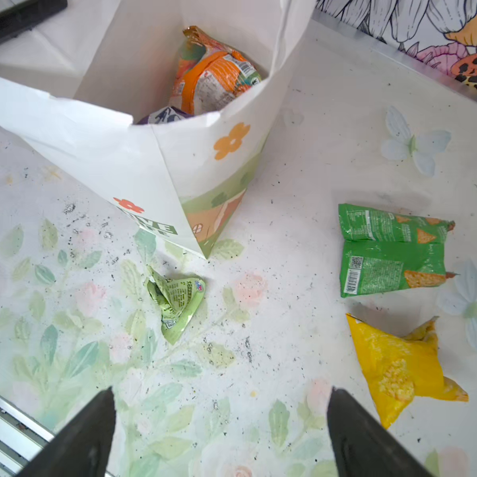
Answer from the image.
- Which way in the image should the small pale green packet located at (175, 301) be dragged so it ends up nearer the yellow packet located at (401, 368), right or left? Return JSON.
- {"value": "right"}
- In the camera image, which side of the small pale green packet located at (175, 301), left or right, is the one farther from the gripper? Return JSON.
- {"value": "left"}
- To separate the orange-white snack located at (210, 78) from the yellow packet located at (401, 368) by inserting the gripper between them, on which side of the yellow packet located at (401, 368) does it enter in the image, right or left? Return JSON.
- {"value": "left"}
